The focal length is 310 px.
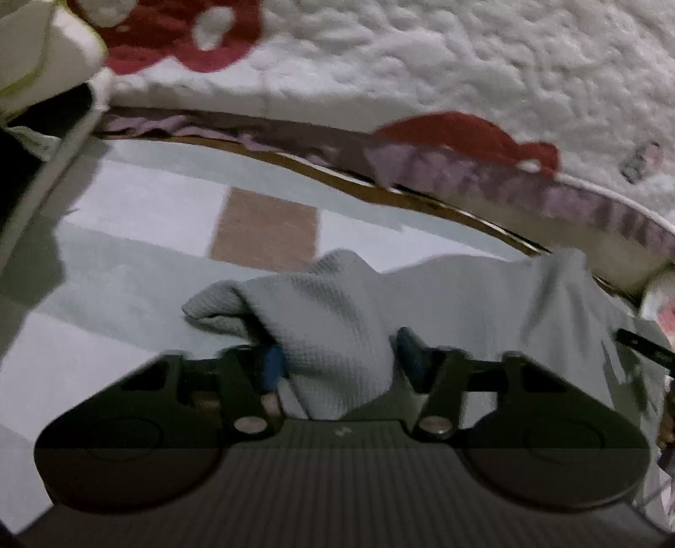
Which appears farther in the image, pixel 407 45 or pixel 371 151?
pixel 371 151

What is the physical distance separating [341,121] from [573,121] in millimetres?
219

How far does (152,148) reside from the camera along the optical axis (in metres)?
0.208

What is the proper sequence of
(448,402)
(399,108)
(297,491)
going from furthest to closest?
1. (399,108)
2. (448,402)
3. (297,491)

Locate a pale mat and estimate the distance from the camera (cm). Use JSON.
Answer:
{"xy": [139, 211], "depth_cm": 17.4}

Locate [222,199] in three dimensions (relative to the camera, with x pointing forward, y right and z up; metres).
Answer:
(0.206, -0.081, 0.044)

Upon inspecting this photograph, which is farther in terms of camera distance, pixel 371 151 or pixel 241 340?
pixel 371 151

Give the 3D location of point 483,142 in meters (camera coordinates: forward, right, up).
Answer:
(0.242, 0.125, 0.105)

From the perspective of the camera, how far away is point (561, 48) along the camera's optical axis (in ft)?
0.535

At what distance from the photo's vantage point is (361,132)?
0.803 ft

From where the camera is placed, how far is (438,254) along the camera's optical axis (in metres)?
0.258

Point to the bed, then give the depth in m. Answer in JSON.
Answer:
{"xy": [485, 55], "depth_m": 0.183}

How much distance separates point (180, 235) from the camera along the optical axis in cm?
17.7

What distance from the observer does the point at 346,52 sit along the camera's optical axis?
0.634 feet

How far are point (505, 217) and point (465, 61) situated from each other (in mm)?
182

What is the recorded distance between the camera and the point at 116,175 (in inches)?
7.10

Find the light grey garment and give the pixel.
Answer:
(338, 304)

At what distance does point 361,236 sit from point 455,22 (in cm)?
18.1

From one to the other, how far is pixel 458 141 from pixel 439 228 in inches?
3.26

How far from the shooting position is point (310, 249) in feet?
0.688
